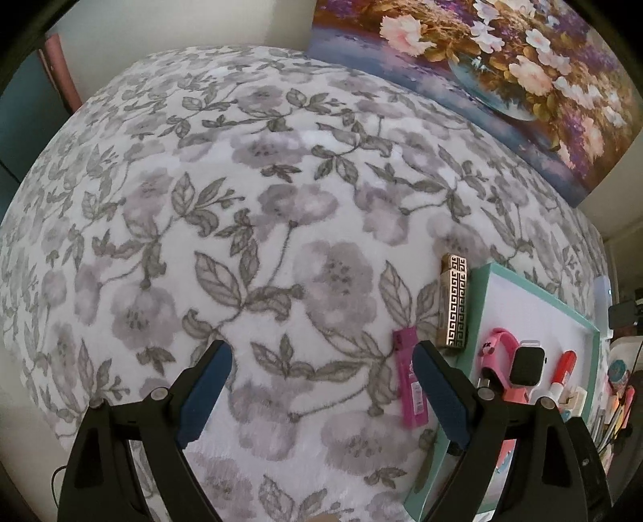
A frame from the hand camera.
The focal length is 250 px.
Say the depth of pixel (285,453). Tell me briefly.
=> Pixel (285,453) lies at roughly 5.8 inches from the camera.
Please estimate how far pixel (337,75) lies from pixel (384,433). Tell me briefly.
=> A straight line from pixel (337,75) to pixel (384,433) would be 17.7 inches long.
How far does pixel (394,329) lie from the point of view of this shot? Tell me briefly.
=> Pixel (394,329) appears at a camera distance of 7.2 inches.
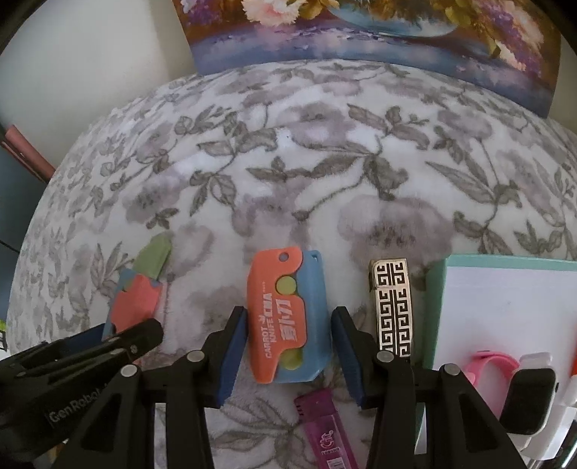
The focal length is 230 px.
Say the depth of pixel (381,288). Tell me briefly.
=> Pixel (381,288) lies at roughly 4.3 inches from the camera.
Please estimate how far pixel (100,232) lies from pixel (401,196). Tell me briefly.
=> A straight line from pixel (100,232) to pixel (401,196) would be 11.4 inches long.
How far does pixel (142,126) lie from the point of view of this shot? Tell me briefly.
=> Pixel (142,126) appears at a camera distance of 11.2 inches.
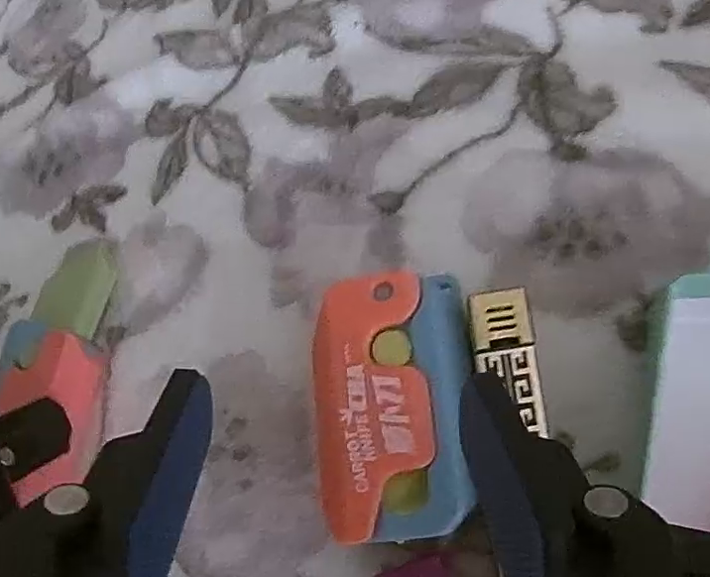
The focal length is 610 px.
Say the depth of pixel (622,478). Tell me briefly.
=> Pixel (622,478) lies at roughly 5.8 inches from the camera.
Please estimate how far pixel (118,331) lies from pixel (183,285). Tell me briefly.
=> A straight line from pixel (118,331) to pixel (183,285) would be 1.2 inches long.
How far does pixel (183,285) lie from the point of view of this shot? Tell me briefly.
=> Pixel (183,285) appears at a camera distance of 7.9 inches.
